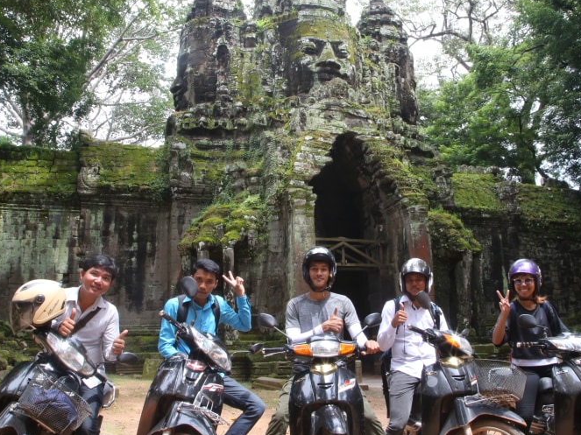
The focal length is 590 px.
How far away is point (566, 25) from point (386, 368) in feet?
60.7

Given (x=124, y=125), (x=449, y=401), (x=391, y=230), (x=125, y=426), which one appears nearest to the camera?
(x=449, y=401)

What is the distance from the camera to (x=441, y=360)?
13.1 ft

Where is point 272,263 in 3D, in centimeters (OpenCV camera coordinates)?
(-38, 95, 1208)

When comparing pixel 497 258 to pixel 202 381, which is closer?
pixel 202 381

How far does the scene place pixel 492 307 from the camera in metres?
16.4

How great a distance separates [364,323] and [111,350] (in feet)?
5.80

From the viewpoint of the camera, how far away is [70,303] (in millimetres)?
3834

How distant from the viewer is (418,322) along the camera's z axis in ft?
15.0

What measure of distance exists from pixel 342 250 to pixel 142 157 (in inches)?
242

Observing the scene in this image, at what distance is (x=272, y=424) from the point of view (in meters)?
3.99

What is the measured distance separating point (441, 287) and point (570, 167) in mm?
10836

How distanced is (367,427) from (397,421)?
401 millimetres

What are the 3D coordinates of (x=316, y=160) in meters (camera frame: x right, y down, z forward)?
(0.53, -1.14, 11.75)

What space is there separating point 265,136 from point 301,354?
10030mm

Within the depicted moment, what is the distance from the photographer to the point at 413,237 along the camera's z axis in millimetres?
11713

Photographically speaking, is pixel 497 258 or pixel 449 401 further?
pixel 497 258

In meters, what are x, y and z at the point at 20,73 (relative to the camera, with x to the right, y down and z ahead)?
(-7.26, -3.89, 16.08)

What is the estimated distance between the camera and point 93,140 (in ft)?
50.6

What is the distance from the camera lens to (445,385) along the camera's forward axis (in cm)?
386

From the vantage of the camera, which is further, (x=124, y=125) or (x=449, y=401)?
(x=124, y=125)

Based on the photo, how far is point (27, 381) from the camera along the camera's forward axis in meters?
3.38

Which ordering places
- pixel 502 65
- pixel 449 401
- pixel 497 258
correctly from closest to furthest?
pixel 449 401 < pixel 497 258 < pixel 502 65
